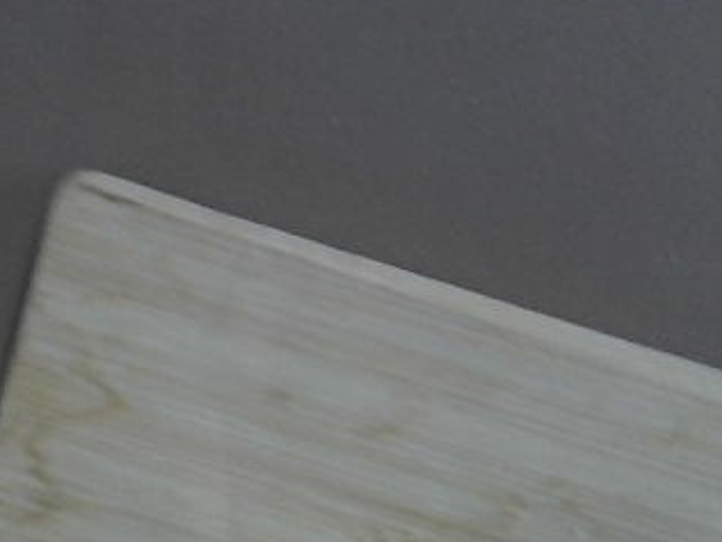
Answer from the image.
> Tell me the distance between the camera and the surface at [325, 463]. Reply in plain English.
Its depth is about 18.1 cm.
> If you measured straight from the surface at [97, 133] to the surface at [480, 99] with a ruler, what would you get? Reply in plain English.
It comes to 6.9 cm.
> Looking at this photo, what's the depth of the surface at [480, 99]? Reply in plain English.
The surface at [480, 99] sits about 19.4 cm away.
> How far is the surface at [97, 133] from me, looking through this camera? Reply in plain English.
About 18.8 cm from the camera.
